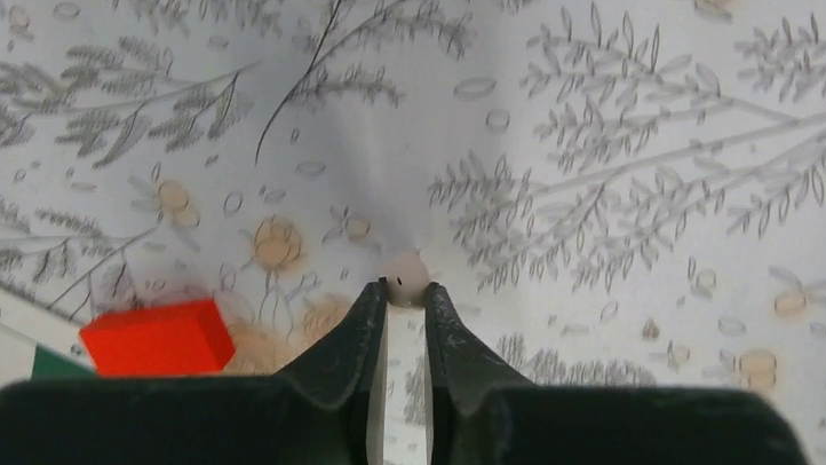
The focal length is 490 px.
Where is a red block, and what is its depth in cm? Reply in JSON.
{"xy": [169, 341], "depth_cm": 17.4}
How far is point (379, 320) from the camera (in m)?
0.11
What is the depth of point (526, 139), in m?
0.14
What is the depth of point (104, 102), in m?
0.15
